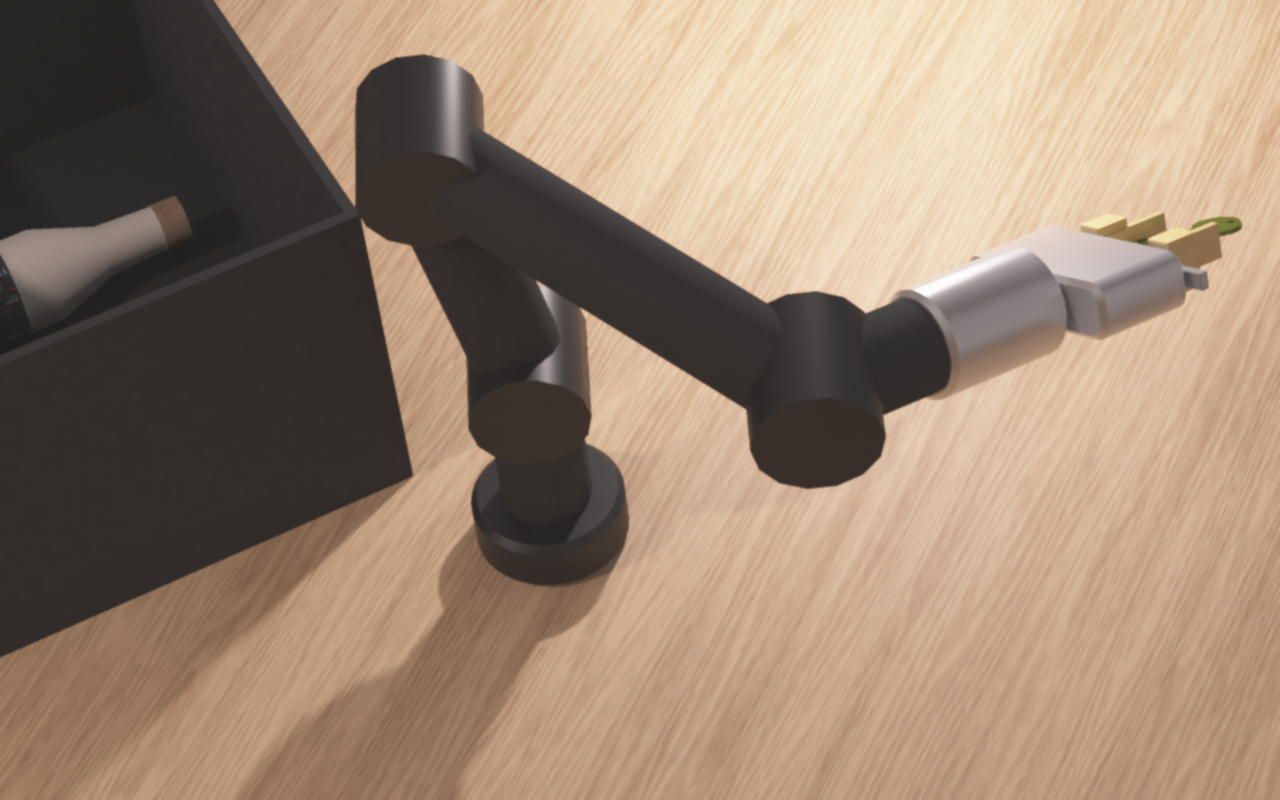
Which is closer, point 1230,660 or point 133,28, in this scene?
point 1230,660

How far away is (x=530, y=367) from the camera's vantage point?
2065mm

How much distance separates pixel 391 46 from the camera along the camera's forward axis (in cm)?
250.6

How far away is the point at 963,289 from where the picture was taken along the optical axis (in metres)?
1.95

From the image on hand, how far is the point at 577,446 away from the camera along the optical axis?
2.10 m

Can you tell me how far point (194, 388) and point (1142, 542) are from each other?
547 mm

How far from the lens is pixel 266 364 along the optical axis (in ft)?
6.97

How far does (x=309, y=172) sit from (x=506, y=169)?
0.22 metres

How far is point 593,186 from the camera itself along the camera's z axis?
7.870 ft

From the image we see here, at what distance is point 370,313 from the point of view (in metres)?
2.14

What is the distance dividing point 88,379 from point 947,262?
56.0 cm

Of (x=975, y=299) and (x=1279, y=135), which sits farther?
(x=1279, y=135)

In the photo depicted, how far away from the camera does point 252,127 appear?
223.0cm

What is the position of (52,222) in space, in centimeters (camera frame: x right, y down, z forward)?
(-37.7, -11.4, 241.7)

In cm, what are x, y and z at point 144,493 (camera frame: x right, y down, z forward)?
(-28.2, 5.3, 214.7)

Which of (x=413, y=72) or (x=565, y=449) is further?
(x=565, y=449)

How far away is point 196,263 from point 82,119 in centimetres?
16.0
